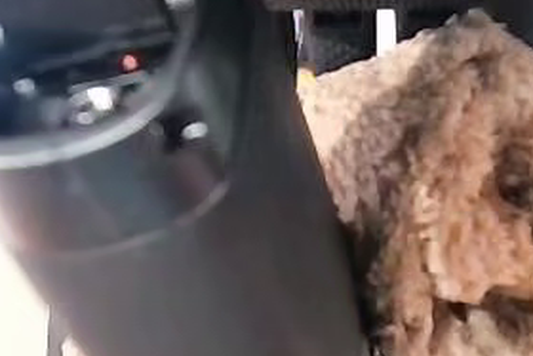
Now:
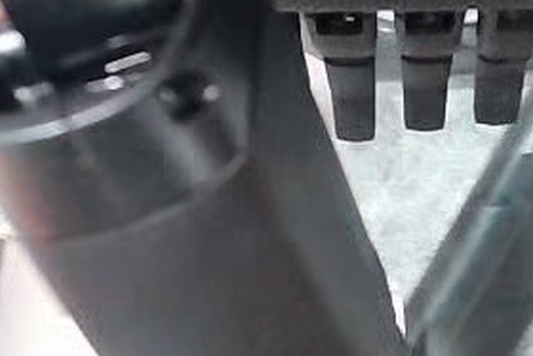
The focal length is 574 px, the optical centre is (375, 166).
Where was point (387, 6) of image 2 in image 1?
on the gripper
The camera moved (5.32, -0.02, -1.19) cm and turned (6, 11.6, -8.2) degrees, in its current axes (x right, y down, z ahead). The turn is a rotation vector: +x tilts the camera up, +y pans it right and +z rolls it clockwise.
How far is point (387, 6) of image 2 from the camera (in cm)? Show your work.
Match in image 1: it moves with the camera, so can't triangulate
Depth by eye ≈ 7.5 cm
